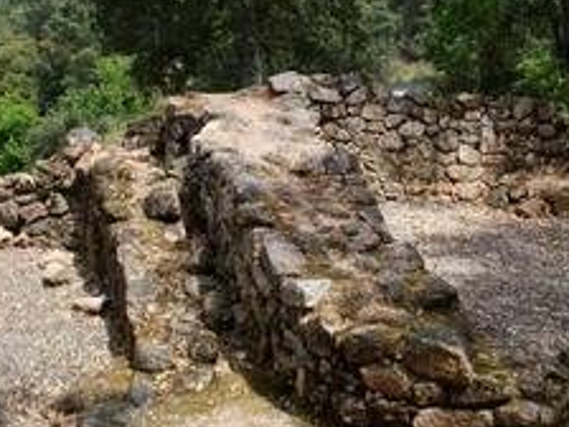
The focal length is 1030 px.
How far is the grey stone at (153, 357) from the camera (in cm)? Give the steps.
Endpoints: (133, 356), (172, 356)
Real size ≈ 28.4 cm
Apparent size = 172 − 133 = 39 px
Depth = focal length × real size ÷ apparent size = 1030 × 28.4 ÷ 39 = 750.1 cm
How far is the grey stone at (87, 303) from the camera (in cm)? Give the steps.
Endpoints: (71, 307), (106, 304)
Real size ≈ 32.4 cm
Apparent size = √((106 − 71)² + (307 − 304)²) = 35 px
Depth = focal length × real size ÷ apparent size = 1030 × 32.4 ÷ 35 = 953.5 cm
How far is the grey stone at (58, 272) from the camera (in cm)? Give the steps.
Endpoints: (41, 273), (74, 273)
Real size ≈ 34.5 cm
Apparent size = 74 − 41 = 33 px
Depth = focal length × real size ÷ apparent size = 1030 × 34.5 ÷ 33 = 1076.8 cm
